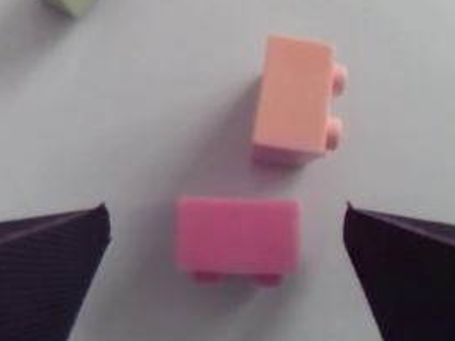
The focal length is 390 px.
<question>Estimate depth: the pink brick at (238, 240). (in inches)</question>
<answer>approx. 3.7 inches</answer>
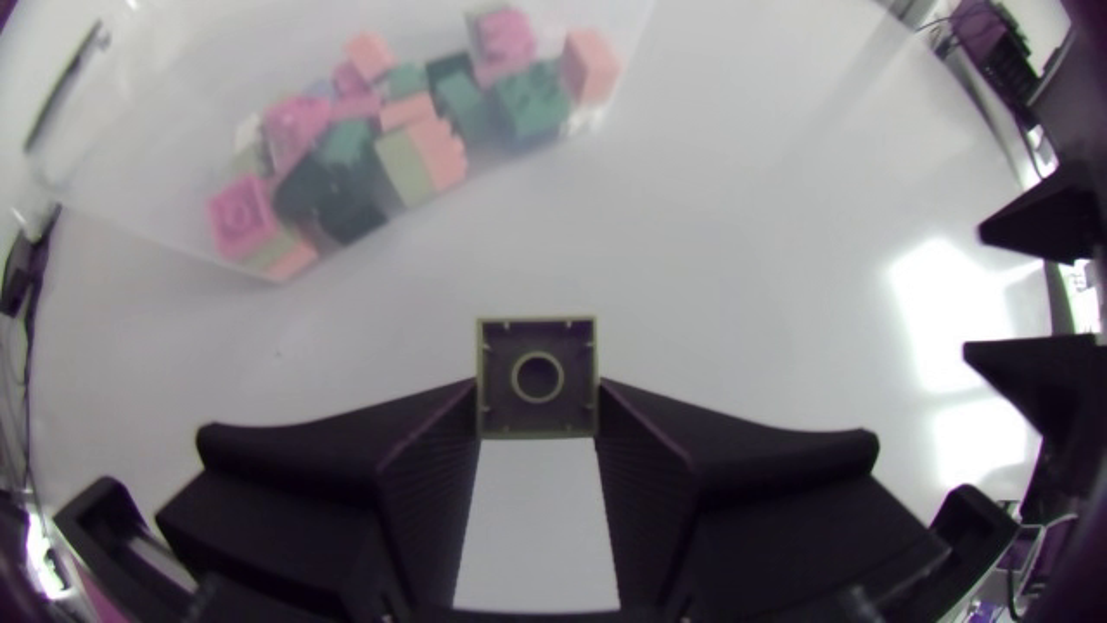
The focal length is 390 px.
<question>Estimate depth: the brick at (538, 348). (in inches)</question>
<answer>approx. 4.0 inches</answer>
